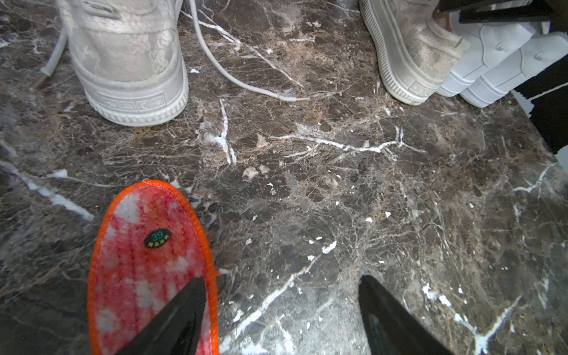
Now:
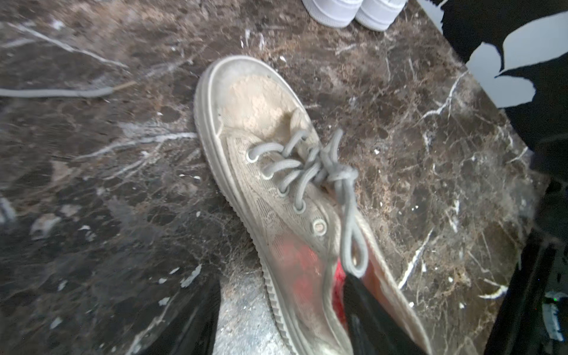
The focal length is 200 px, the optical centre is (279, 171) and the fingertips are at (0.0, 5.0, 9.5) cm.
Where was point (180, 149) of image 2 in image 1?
[330, 152]
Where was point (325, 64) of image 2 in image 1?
[433, 122]
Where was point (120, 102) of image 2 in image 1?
[297, 108]
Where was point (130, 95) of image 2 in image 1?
[303, 106]
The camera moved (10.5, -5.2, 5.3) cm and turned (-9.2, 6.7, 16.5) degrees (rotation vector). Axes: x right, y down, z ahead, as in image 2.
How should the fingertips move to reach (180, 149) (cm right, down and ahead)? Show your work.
Same point in image 1: (330, 152)
Lens distortion: small
With the camera's turn undone = (330, 152) rotated by (9.2, -6.7, -16.5) degrees = (295, 109)
Shift in x = 295 - 180 = 115 px
Pixels from centre = 295 - 279 = 16 px
Depth = (focal length * move right - pixels from centre * move ahead) / shift = (200 * 10.5 - 16 * 5.3) / 115 = (2100 - 84.8) / 115 = 2015.2 / 115 = 17.5 cm
Right of the camera ≈ -8.6 cm
Down from the camera ≈ -1.8 cm
From the fingertips = (right, down, depth) - fingertips = (-8.6, -1.8, 17.5) - (0.0, 5.0, 9.5) = (-8.6, -6.8, 8.0) cm
Would the fingertips close on that exact spot? no
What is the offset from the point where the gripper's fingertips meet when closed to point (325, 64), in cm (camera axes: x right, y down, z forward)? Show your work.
Same point in image 1: (433, 122)
Lens distortion: small
With the camera's turn undone = (433, 122) rotated by (9.2, -6.7, -16.5) degrees = (384, 53)
Shift in x = 384 - 325 = 59 px
Pixels from centre = 384 - 279 = 105 px
Depth = (focal length * move right - pixels from centre * move ahead) / shift = (200 * 10.5 - 105 * 5.3) / 59 = (2100 - 556.5) / 59 = 1543.5 / 59 = 26.2 cm
Right of the camera ≈ 6.1 cm
Down from the camera ≈ -13.2 cm
From the fingertips = (right, down, depth) - fingertips = (6.1, -13.2, 26.2) - (0.0, 5.0, 9.5) = (6.1, -18.2, 16.7) cm
Would the fingertips close on that exact spot? no
